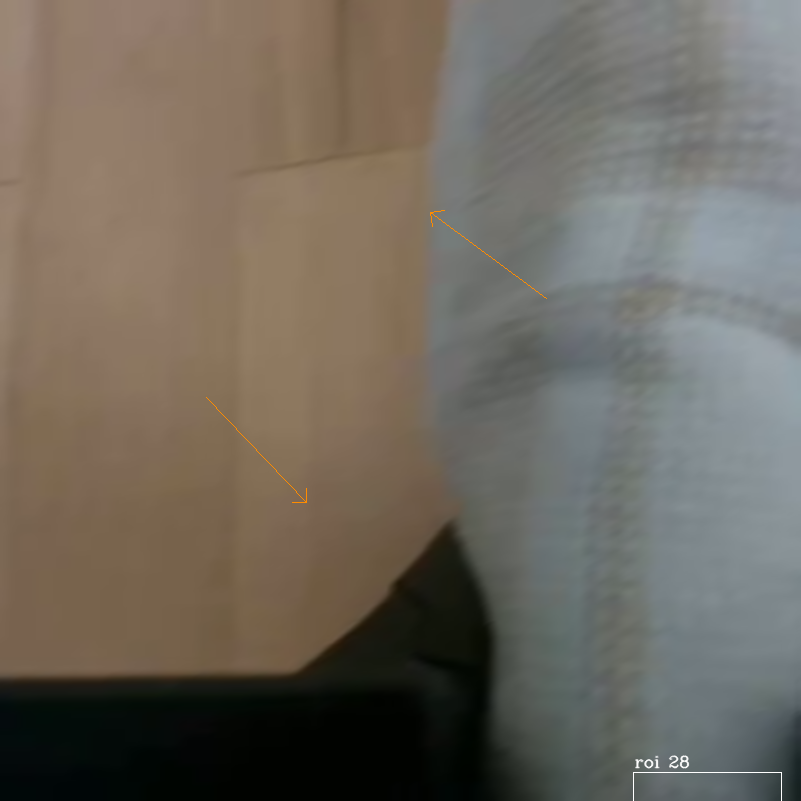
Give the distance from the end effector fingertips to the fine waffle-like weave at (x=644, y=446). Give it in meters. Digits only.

0.043

